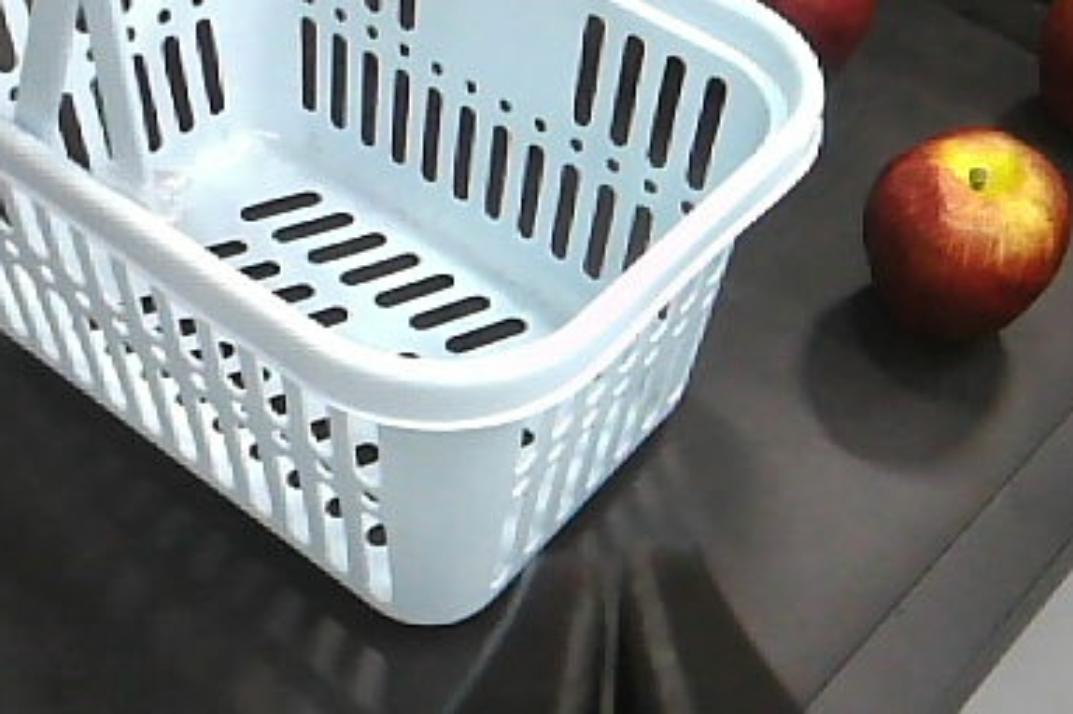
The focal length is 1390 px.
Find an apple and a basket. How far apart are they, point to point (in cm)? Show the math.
Apple: pixel (970, 208), depth ~ 50.8 cm
Basket: pixel (354, 161), depth ~ 57.2 cm
Gap across the image ~ 23.8 cm
Depth gap = 57.2 - 50.8 = 6.4 cm
Straight-line distance = sqrt(gap across the image**2 + depth gap**2) = sqrt(23.8**2 + 6.4**2) = 24.6 cm
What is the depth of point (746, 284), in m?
0.57
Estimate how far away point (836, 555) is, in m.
0.48
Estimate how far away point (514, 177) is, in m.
0.52
